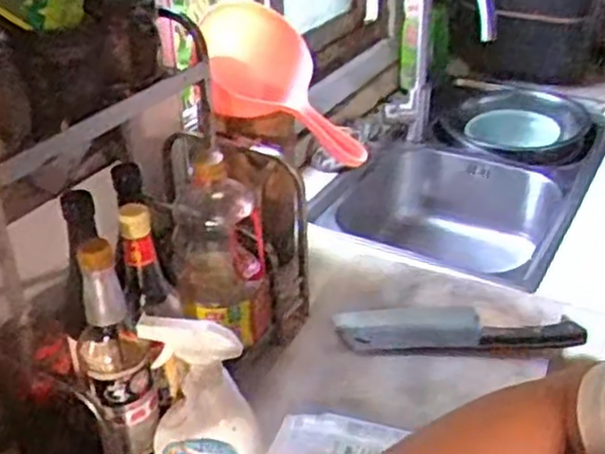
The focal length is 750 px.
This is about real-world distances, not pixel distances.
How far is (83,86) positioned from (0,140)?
0.105 m

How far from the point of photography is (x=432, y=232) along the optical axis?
1.468 metres

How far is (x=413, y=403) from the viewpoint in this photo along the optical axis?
2.711 ft

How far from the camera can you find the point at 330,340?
0.904 m

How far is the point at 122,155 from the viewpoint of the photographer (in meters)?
0.908

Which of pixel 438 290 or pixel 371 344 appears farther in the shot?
pixel 438 290

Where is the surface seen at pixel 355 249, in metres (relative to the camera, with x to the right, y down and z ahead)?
(0.078, 0.033, 1.098)

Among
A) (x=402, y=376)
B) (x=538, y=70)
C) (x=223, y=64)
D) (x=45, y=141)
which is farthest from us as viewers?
(x=538, y=70)

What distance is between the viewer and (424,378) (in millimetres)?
856

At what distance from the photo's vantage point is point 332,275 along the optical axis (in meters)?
1.037

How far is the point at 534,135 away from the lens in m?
1.547

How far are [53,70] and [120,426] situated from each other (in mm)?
332

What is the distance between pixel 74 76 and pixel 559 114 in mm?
1222

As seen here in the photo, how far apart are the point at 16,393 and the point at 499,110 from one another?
1.173 metres

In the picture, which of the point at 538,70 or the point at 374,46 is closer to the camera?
the point at 374,46

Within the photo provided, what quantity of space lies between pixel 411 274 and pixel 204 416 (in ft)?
1.442

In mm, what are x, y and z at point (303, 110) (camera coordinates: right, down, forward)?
(1, -144, 924)

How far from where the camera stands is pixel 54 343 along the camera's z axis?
0.777 m

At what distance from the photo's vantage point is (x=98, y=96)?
2.265ft

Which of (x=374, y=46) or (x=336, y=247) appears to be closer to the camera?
(x=336, y=247)

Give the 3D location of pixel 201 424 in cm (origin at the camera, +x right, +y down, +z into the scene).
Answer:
(-9.2, 18.0, 68.0)

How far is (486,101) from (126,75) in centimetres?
104.0

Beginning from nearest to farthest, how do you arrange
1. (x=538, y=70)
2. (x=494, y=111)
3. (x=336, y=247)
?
(x=336, y=247)
(x=494, y=111)
(x=538, y=70)
